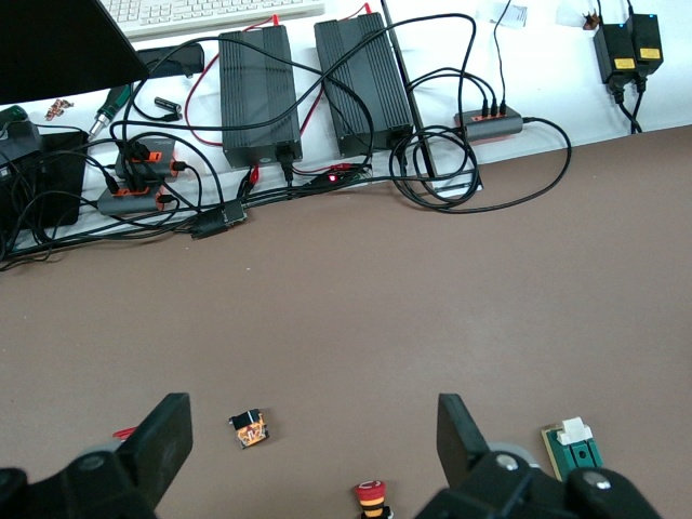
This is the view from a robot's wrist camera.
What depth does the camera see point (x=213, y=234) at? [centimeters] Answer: 65.1 centimeters
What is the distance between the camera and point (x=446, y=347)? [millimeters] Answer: 587 millimeters
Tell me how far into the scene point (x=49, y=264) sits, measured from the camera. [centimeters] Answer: 64.8 centimeters
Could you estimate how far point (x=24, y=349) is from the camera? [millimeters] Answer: 607 millimeters
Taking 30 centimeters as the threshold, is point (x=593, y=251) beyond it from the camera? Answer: yes
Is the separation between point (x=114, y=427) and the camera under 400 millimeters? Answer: no
